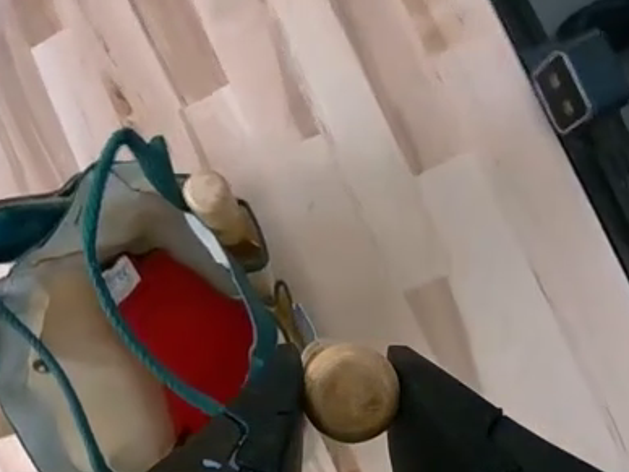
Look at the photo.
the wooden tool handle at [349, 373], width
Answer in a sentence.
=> I'd estimate 16 mm.
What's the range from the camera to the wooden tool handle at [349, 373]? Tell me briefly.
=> 88 mm, roughly.
